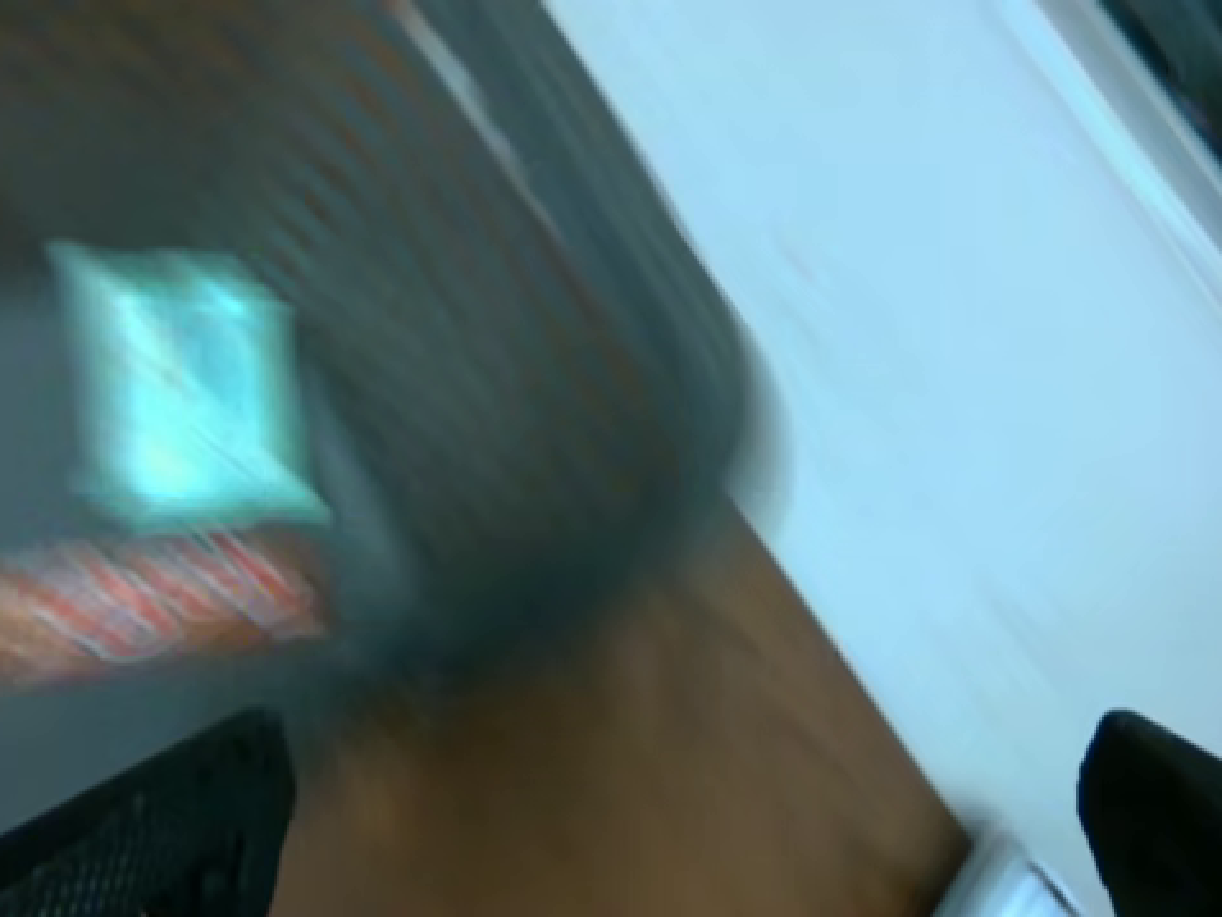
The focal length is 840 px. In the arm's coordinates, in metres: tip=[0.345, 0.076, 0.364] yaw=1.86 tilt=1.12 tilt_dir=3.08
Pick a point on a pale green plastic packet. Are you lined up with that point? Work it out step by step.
Pale green plastic packet: pixel (193, 423)
Where the gripper would land, going straight down: (182, 901)
Error right in the picture ≈ -0.056 m
Error up in the picture ≈ 0.202 m
Picture right, in the arm's axes = (cos(yaw), sin(yaw)) = (cos(1.86), sin(1.86)) = (-0.285, 0.958)
Picture up, in the arm's axes = (-sin(yaw), cos(yaw)) = (-0.958, -0.285)
Move = error right · picture right + error up · picture up = -0.056 · (-0.285, 0.958) + 0.202 · (-0.958, -0.285) = (-0.178, -0.111) m
New position = tip + move = (0.345, 0.076) + (-0.178, -0.111) = (0.167, -0.035) m
Length of the move = √((-0.178)² + (-0.111)²) = 0.210 m
Lined up (within 0.02 m)? 0.210 ≥ 0.02, so no
